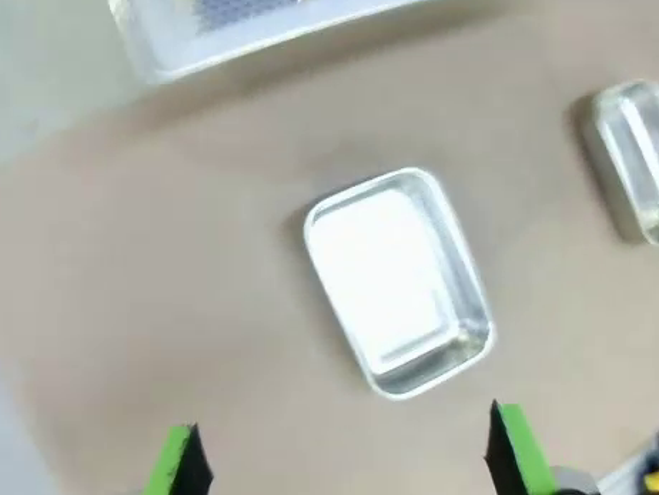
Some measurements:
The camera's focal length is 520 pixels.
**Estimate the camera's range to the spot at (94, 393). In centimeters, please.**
43.4 centimeters

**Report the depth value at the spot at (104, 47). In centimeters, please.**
120.2 centimeters

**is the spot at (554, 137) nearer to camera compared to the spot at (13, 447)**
yes

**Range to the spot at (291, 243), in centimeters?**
48.2 centimeters

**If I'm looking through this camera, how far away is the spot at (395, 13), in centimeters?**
52.2 centimeters

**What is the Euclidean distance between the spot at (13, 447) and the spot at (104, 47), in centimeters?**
100.5 centimeters

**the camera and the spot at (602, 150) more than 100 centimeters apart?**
no

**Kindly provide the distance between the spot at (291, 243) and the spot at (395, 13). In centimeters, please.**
27.6 centimeters

